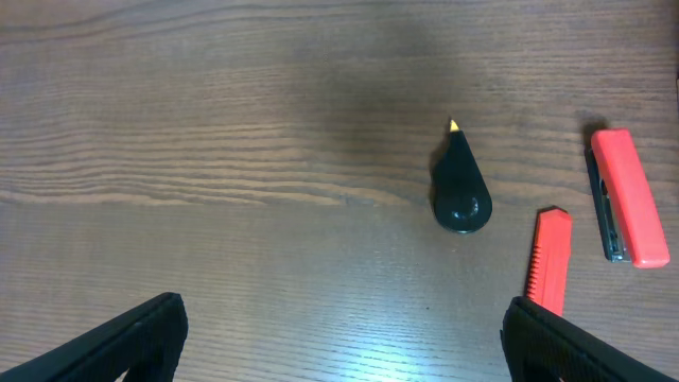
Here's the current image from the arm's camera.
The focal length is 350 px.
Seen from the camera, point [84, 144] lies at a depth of 38 centimetres.
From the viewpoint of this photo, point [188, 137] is 36 centimetres away.
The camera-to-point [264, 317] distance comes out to 31 centimetres.
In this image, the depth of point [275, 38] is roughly 36 centimetres.
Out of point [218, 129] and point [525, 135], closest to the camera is point [525, 135].
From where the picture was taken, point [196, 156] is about 35 centimetres away.
